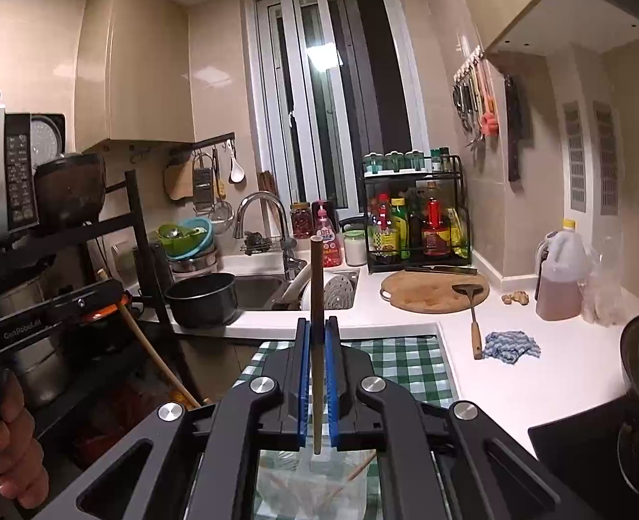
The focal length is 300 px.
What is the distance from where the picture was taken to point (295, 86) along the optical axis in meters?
1.246

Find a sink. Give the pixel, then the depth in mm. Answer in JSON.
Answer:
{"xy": [263, 286], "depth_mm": 1198}

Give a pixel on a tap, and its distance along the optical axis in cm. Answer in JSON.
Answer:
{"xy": [289, 245], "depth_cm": 119.5}

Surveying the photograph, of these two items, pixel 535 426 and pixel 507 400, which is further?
pixel 507 400

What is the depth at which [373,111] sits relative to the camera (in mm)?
1205

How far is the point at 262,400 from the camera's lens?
0.075 m

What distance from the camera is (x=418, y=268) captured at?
1043 mm

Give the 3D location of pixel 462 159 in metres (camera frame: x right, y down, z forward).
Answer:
(0.562, -0.391, 1.022)

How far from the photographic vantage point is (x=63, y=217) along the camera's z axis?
1.770 feet

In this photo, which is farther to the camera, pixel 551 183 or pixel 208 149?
pixel 208 149

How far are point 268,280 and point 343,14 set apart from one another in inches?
52.46

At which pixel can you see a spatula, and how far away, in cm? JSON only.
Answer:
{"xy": [471, 305], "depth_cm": 73.4}

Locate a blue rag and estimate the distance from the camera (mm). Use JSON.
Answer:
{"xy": [510, 348], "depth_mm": 500}

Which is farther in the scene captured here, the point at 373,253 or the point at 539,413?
the point at 373,253

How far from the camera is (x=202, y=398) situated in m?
0.967

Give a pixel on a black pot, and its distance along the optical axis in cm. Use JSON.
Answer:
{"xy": [203, 298], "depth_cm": 77.1}

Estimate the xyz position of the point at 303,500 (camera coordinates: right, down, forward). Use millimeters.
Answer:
(-20, 312, 292)

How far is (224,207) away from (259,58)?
78.7 cm

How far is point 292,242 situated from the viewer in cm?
119.7

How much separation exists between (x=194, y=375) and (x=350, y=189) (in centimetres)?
102.0

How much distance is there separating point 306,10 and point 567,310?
1.638 metres

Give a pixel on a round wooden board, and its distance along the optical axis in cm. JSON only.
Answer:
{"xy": [432, 288], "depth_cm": 86.0}

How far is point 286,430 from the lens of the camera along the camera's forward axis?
2.66 inches
